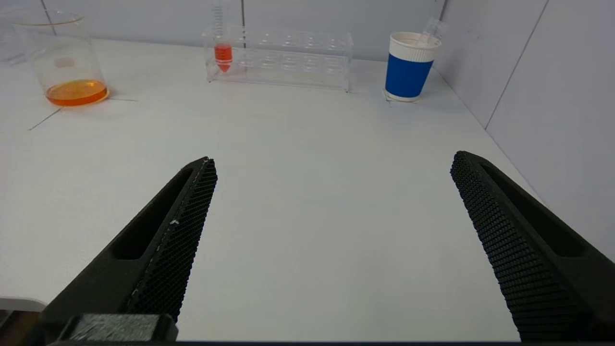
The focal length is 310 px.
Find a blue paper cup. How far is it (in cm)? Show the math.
Position in the image: (411, 56)
Edges: (409, 101), (416, 33)
Apparent size = √((416 − 409)² + (101 − 33)²) = 68 px
Actual size ≈ 11.0 cm
Distance from the camera = focal length × actual size / apparent size = 310 × 11.0 / 68 = 50.1 cm
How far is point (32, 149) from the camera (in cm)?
34.6
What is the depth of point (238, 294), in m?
0.229
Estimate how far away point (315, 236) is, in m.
0.278
